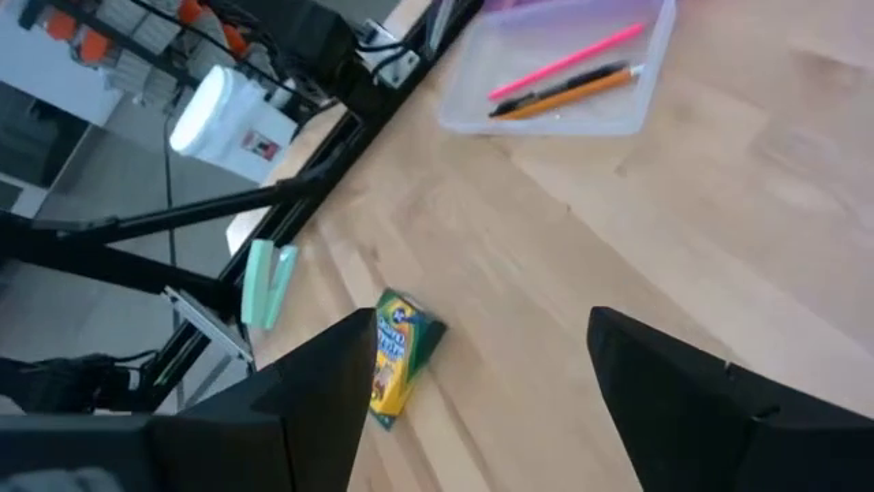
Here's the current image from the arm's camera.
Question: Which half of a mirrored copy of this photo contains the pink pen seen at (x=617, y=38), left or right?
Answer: Left.

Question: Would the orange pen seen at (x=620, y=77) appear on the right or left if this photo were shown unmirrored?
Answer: Right.

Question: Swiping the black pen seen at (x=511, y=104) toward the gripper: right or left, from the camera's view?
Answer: Left.

